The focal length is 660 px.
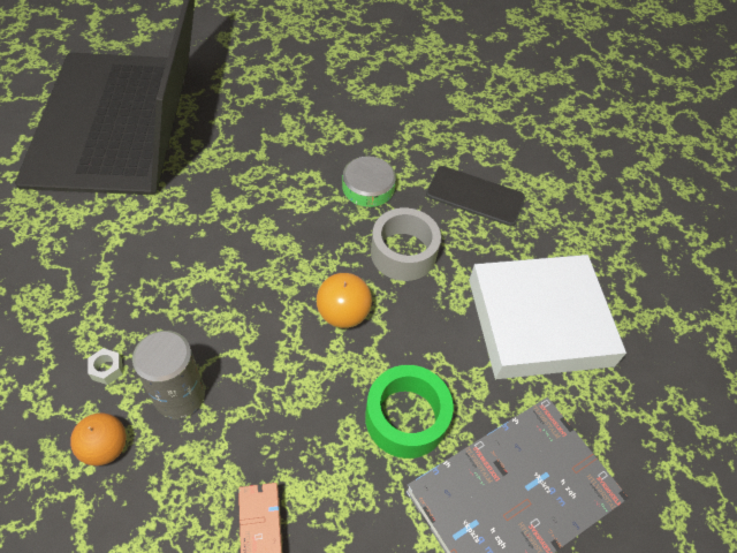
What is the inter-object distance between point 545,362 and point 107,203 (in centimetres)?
70.2

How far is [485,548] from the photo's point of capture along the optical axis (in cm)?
76.0

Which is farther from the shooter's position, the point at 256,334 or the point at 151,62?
the point at 151,62

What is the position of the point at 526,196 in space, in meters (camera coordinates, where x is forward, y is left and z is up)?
(1.093, -0.262, 0.133)

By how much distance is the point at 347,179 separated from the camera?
1044 millimetres

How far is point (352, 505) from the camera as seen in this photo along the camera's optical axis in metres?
0.80

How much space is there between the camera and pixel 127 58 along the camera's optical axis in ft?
3.96

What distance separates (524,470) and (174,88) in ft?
2.49

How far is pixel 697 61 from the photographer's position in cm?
131.5

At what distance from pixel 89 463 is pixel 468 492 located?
0.45 metres

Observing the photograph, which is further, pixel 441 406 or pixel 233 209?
pixel 233 209

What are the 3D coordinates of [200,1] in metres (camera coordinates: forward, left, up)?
(1.329, 0.338, 0.554)

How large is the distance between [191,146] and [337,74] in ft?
1.03

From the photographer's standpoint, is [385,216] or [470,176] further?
[470,176]

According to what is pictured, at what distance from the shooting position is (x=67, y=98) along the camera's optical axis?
44.86 inches

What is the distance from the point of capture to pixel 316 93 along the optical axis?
120.0 centimetres

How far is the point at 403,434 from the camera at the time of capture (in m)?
0.80
